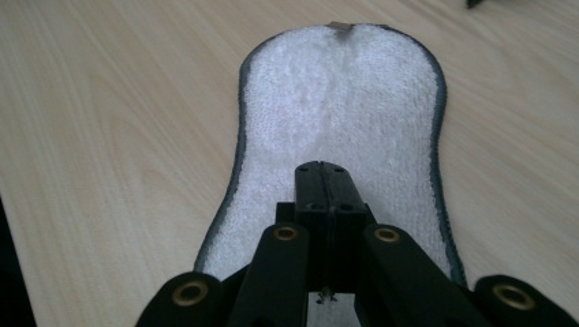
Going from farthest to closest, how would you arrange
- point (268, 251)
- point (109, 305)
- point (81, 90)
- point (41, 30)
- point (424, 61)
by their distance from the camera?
point (41, 30) > point (81, 90) > point (424, 61) > point (109, 305) > point (268, 251)

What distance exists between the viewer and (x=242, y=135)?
0.15 metres

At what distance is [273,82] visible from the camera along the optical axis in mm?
156

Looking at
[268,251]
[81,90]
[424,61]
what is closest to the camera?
[268,251]

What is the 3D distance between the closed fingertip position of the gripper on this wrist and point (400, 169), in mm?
43

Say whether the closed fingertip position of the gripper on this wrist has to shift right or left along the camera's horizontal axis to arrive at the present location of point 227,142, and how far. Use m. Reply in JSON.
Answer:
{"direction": "left", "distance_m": 0.040}

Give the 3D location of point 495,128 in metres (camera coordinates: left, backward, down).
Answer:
(-0.094, -0.135, -0.016)

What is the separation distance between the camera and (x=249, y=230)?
0.11 metres

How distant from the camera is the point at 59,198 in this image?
0.15 meters

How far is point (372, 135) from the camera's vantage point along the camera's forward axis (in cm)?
12.6

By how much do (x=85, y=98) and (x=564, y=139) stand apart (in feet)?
0.82

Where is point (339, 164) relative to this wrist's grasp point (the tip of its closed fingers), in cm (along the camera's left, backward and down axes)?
(-1.2, -0.9, -0.6)

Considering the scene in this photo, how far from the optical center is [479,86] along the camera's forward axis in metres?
0.14

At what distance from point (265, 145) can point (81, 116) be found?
0.382 feet

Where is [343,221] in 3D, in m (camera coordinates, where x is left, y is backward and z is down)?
(-0.013, -0.073, 0.014)

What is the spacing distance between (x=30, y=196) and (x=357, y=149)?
0.17m

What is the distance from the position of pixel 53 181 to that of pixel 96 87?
6.1 cm

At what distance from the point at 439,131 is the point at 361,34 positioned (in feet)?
0.22

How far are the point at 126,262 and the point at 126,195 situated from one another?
0.03m

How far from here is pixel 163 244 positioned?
13.4 centimetres

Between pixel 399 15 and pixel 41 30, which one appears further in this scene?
pixel 41 30

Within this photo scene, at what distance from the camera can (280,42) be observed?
16.6 centimetres

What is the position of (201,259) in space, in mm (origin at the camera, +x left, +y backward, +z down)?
(37, -124, 40)

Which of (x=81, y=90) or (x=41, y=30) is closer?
(x=81, y=90)

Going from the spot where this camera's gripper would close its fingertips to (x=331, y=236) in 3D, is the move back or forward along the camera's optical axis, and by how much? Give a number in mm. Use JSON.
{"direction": "back", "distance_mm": 38}

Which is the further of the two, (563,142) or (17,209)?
(17,209)

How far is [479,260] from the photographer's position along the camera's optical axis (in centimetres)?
11.5
